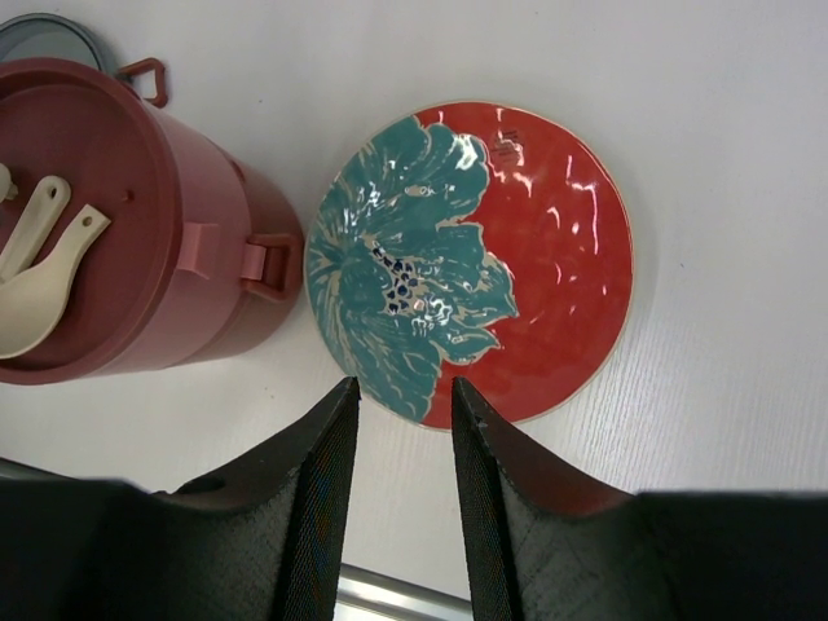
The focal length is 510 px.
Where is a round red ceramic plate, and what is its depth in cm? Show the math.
Position in the image: (470, 252)
Endpoints: (307, 281), (630, 246)
Apparent span = sqrt((630 - 307)**2 + (281 - 246)**2) = 325 px
Real span ~ 20.9 cm
Distance = focal length * real span / apparent span = 510 * 20.9 / 325 = 32.8 cm
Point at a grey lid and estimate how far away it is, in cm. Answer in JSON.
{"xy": [35, 35], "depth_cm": 41.0}
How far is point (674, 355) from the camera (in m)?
0.328
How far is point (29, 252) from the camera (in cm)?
22.6
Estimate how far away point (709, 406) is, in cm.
32.4
